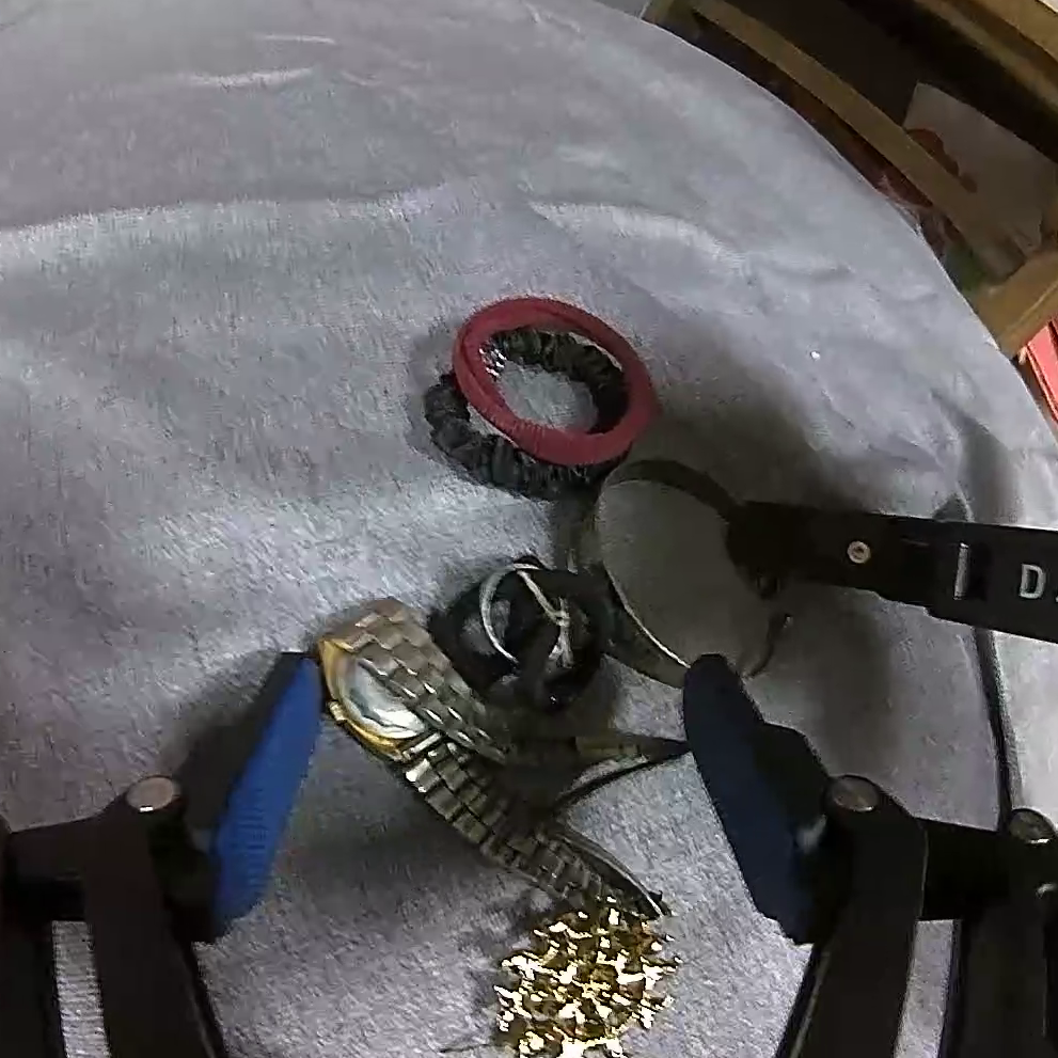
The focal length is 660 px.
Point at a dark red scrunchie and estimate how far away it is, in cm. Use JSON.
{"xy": [552, 444], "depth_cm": 15.1}
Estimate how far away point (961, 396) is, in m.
0.284
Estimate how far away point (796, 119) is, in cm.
48.9
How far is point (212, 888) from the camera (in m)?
0.061
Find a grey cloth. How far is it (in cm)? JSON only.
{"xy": [66, 256], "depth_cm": 15.5}
